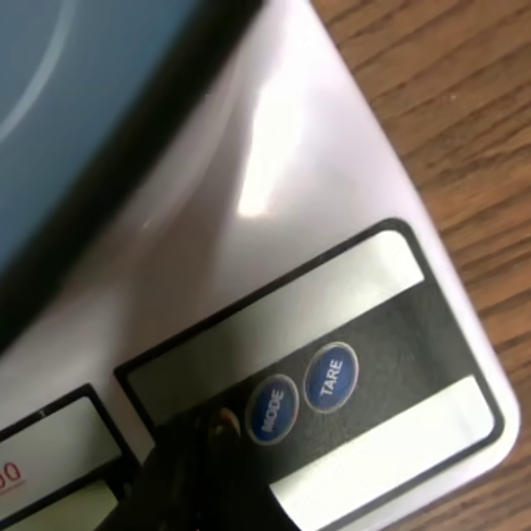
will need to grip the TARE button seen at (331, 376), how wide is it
1.1 cm

